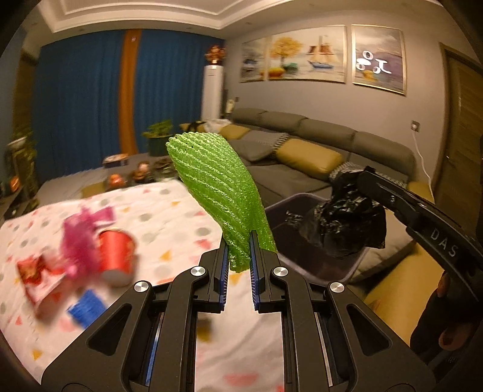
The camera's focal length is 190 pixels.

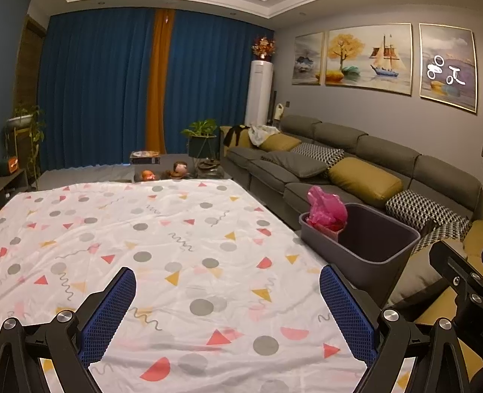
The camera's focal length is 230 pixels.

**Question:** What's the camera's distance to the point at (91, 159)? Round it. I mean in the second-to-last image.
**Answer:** about 2.3 m

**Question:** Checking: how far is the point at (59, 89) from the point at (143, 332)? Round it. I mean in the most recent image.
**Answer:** about 3.5 m

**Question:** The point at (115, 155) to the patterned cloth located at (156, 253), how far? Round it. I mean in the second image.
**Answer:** about 3.1 m

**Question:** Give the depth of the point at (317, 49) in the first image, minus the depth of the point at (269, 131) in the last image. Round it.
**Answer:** -1.2 m

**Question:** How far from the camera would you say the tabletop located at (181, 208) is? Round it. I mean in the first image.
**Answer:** about 0.5 m

